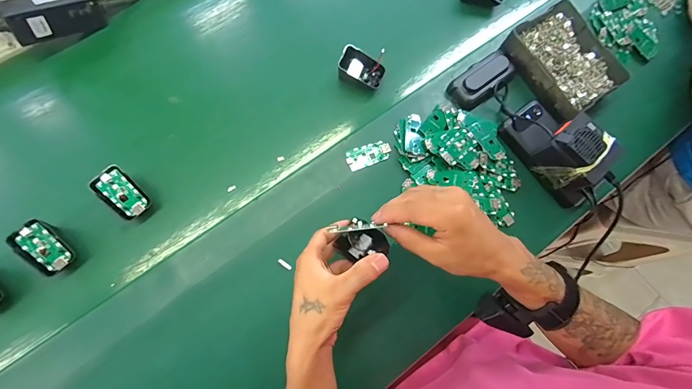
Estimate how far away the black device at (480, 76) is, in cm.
51.7
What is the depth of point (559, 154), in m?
0.431
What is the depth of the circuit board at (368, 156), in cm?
48.8
